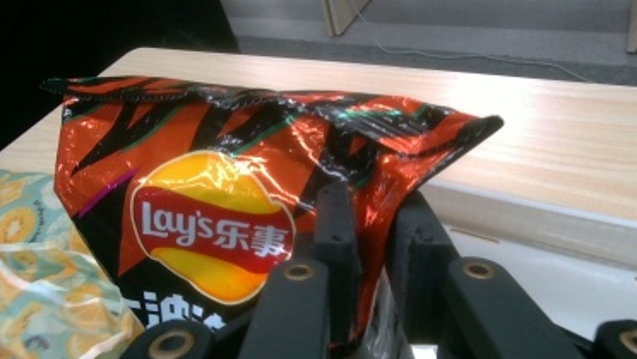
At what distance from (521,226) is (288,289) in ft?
0.782

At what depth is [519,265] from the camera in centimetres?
25.0

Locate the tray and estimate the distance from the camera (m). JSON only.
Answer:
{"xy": [560, 264], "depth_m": 0.244}

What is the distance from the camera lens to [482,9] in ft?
5.156

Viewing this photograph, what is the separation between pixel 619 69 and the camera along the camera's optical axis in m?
1.185

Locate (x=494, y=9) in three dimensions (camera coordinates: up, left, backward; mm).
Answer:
(721, -743, -1552)

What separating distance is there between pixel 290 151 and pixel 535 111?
1.019 ft

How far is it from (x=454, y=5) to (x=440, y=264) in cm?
184.9

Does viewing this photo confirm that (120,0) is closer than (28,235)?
No

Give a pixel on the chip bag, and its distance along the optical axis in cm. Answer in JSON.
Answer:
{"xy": [201, 194], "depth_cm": 11.5}

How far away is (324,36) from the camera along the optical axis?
5.600 feet

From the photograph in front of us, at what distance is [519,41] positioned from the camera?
1381 millimetres

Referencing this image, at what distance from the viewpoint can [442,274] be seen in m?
0.072

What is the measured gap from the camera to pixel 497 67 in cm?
131.9

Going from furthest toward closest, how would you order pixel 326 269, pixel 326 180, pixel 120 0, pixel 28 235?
pixel 120 0, pixel 28 235, pixel 326 180, pixel 326 269

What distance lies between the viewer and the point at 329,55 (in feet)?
5.255

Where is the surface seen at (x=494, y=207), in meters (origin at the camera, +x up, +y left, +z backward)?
(-0.020, -0.122, -0.254)

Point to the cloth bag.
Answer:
(28, 270)

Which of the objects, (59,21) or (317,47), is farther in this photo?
(317,47)
